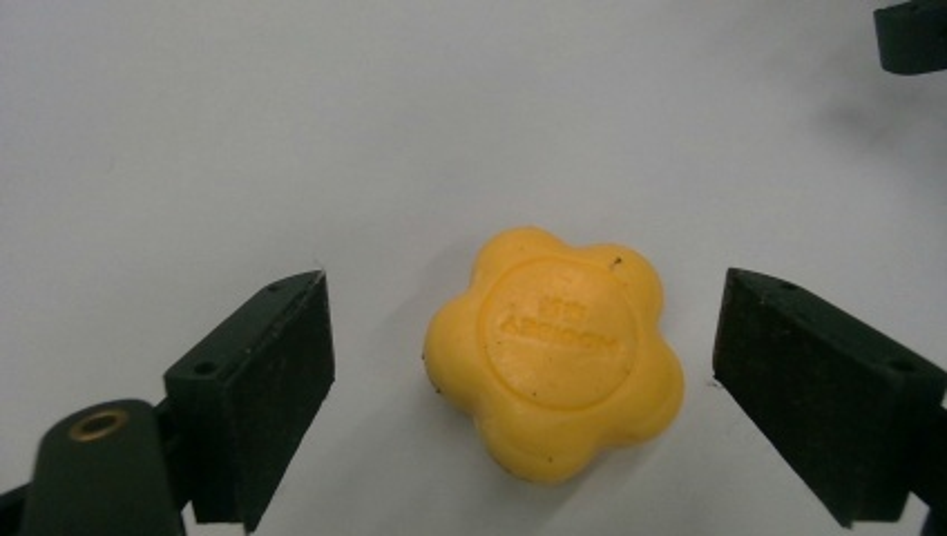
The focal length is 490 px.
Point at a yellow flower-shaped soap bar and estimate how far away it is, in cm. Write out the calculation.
Location: (550, 360)
Edges: (447, 397), (661, 295)
Size in the image = √((661 − 447)² + (397 − 295)²) = 237 px
Real size ≈ 6.0 cm
Depth = focal length × real size / size in the image = 490 × 6.0 / 237 = 12.4 cm
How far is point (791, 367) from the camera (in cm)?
7.7
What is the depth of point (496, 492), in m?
0.13
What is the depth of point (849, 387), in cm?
6.7
